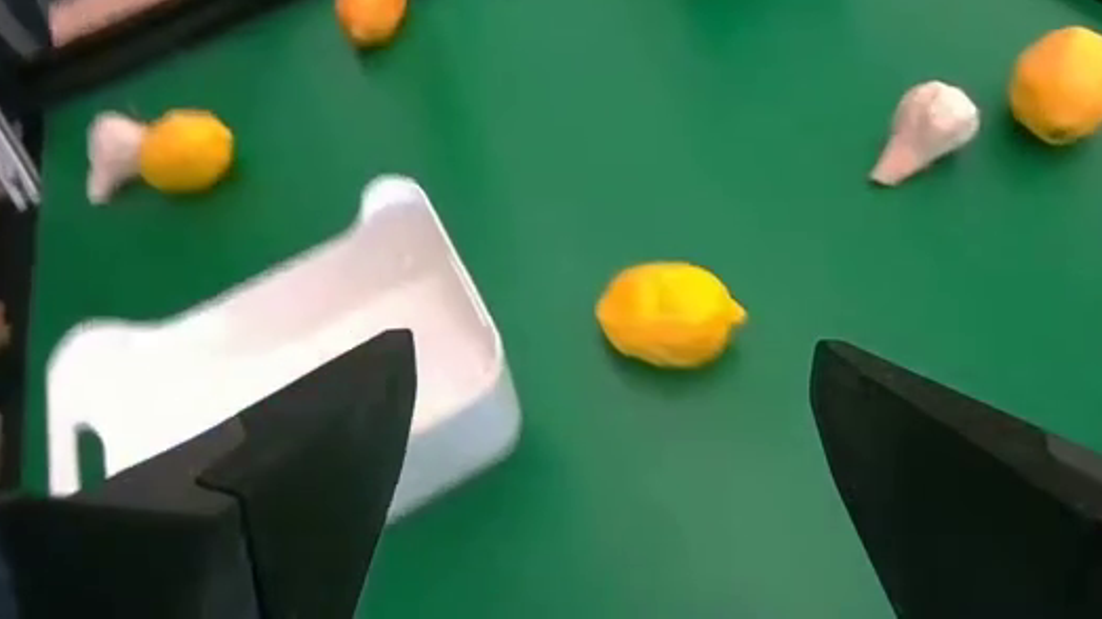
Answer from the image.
(1) If the hand sits mid-frame, which side of it, left or right, has more room to spare because of the garlic bulb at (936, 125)?
Solution: left
(2) If the wrist camera were aimed at the garlic bulb, which way should it pan to aim at the yellow lemon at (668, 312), right or left?
Solution: left
(3) Scanning the photo from top to bottom, do you reach the garlic bulb after the yellow lemon?
Solution: no
